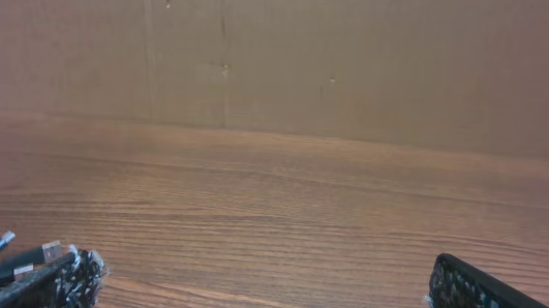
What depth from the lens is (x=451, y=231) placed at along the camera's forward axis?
40.2cm

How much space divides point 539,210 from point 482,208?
76 mm

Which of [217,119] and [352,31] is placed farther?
[217,119]

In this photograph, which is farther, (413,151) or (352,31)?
(413,151)

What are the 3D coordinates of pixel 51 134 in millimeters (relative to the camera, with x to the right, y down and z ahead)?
(-403, -35, 594)

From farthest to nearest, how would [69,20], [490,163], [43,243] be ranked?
[69,20], [490,163], [43,243]

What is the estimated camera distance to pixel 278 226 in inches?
15.56

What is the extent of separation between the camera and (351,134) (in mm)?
631

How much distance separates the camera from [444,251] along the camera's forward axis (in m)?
0.371

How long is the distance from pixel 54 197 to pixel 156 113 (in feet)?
0.909

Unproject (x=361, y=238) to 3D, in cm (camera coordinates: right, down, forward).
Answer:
(9.8, 9.5, 38.3)

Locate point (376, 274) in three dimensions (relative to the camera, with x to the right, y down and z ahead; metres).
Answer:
(0.102, 0.120, 0.337)

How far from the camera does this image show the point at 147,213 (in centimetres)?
40.6

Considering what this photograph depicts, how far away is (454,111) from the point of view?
0.588 metres

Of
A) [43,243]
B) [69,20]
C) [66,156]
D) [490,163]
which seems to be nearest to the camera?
[43,243]

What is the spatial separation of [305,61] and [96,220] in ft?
1.329

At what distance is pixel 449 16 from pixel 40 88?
77.1 centimetres

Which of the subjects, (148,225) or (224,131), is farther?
(224,131)

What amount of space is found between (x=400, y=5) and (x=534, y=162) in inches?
13.79

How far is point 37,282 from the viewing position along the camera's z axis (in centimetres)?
7.1

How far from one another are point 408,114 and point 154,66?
0.475 m

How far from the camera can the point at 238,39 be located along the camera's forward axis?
1.908 feet

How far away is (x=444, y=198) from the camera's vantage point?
1.518 feet
